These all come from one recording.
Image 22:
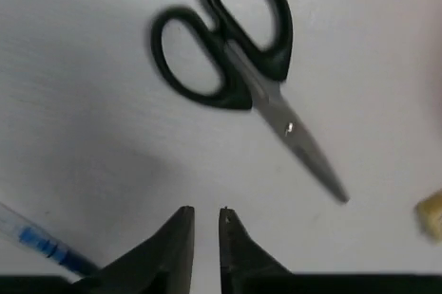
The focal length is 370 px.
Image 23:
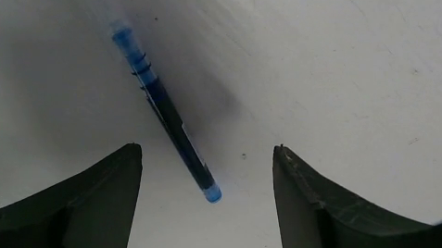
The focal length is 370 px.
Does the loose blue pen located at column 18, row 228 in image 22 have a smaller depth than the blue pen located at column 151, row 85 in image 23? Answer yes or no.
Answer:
no
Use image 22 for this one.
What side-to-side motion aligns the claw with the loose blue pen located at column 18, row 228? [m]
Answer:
left: 0.102
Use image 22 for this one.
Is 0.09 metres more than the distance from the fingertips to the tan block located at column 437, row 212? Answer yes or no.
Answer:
no
